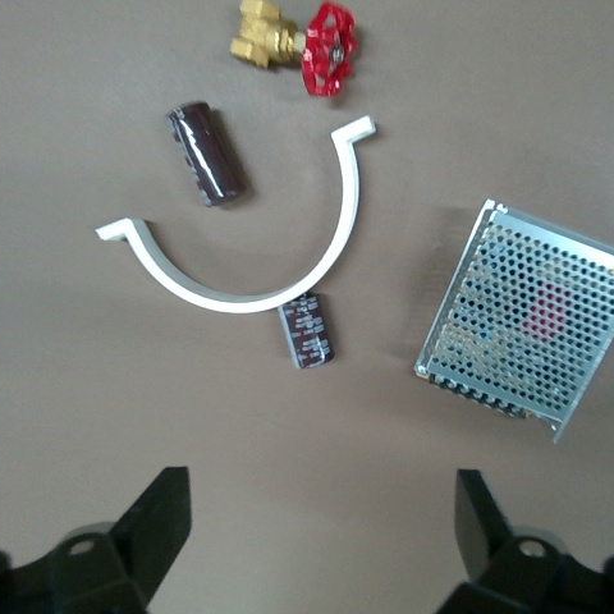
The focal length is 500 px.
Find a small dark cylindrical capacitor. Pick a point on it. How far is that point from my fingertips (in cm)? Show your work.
Where the fingertips would meet: pixel (322, 499), depth ≈ 16.4 cm
Small dark cylindrical capacitor: pixel (197, 127), depth ≈ 31.1 cm
Ahead = object depth − fingertip depth = 31.1 − 16.4 = 14.7 cm
Right of the fingertips ≈ -8.8 cm
Down from the fingertips ≈ -17.9 cm
Total distance = √(ahead² + right² + down²) = √(14.7² + (-8.8)² + (-17.9)²) = 24.8 cm
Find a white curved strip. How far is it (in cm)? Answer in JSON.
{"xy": [128, 229], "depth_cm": 33.2}
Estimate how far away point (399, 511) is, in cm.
38.9
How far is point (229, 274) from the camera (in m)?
0.36
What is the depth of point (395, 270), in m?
0.35
